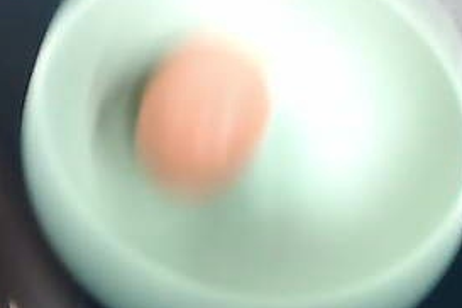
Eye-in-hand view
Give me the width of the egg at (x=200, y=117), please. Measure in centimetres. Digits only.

4.4

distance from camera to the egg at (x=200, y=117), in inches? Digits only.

10.0

